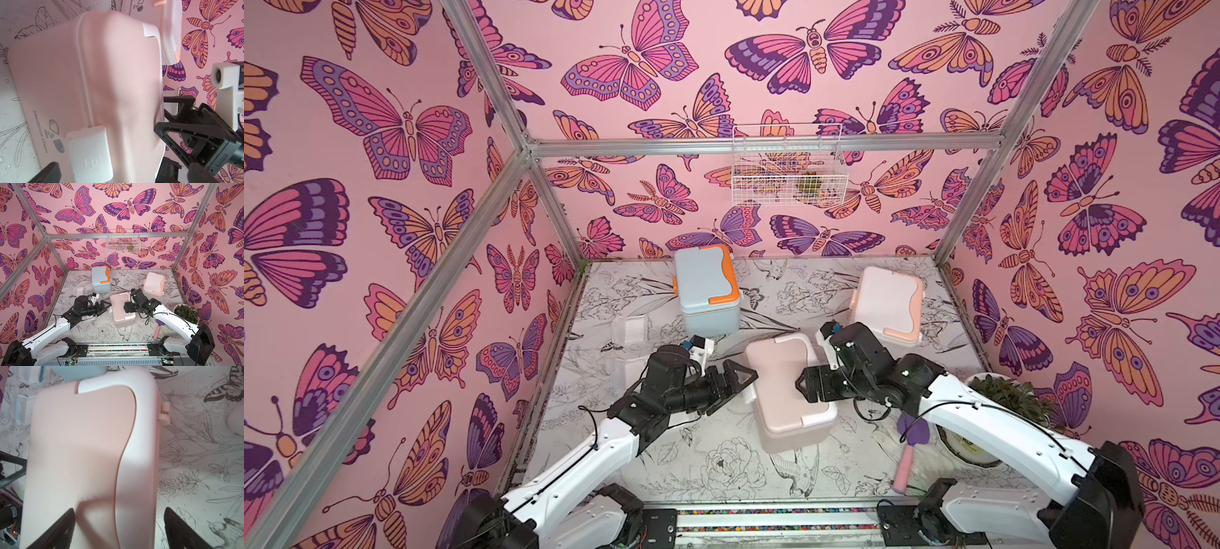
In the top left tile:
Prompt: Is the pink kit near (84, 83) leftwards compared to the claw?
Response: yes

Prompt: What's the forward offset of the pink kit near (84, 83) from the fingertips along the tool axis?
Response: 0.033 metres more.

